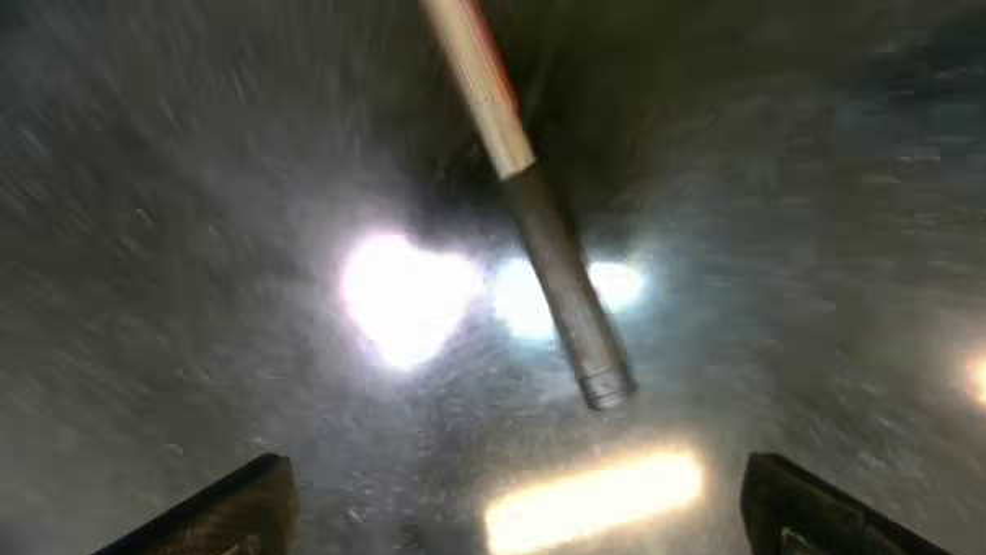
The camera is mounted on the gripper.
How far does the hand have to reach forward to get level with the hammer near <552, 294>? 76 millimeters
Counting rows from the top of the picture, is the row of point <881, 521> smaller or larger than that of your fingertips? larger
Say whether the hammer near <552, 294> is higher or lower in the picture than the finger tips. higher
